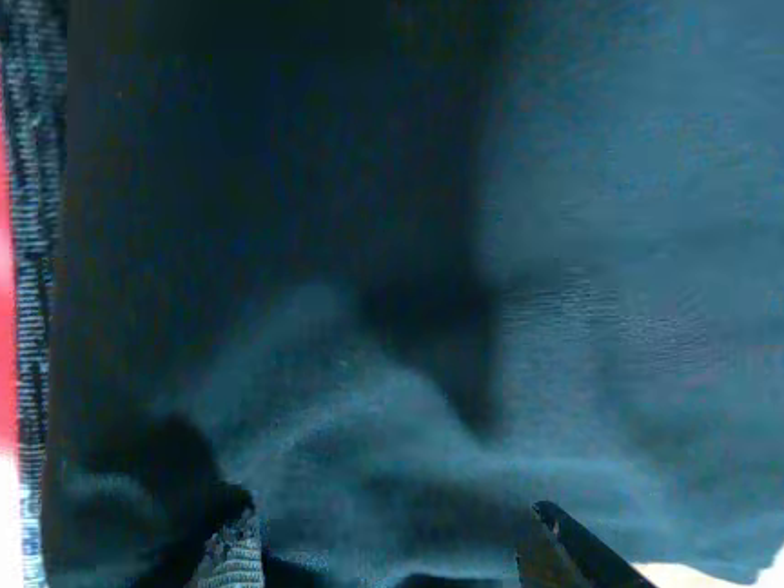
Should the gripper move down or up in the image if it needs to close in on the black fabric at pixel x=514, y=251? up
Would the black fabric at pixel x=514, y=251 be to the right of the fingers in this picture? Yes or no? yes
